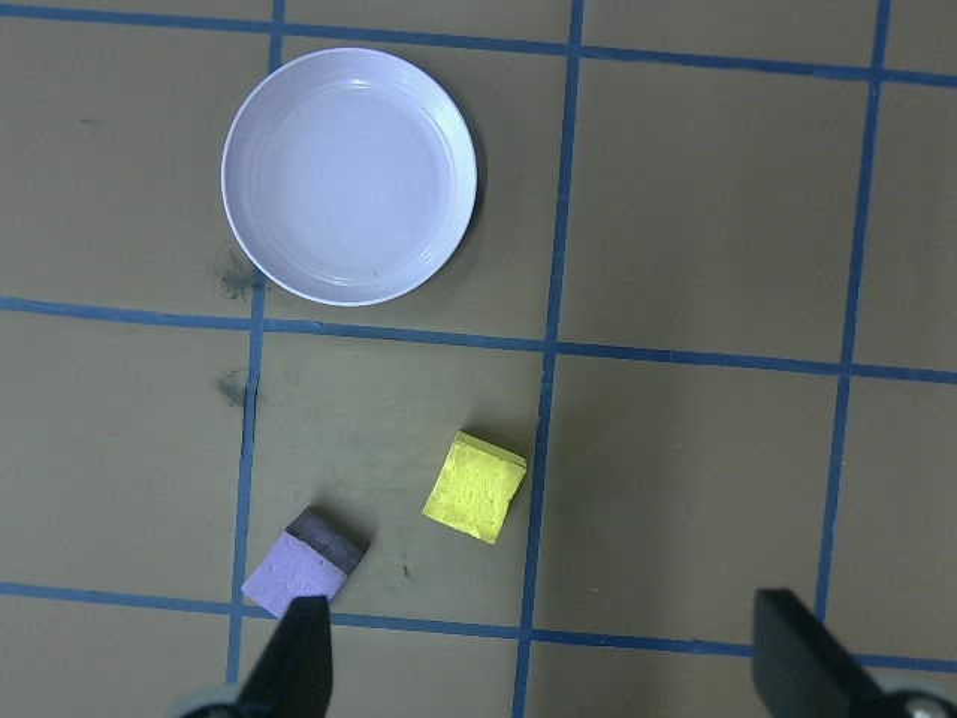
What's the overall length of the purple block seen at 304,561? 3.5 inches
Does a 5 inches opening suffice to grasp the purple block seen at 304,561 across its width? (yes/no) Yes
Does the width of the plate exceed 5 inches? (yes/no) Yes
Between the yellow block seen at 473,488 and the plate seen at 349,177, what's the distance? 10.5 inches
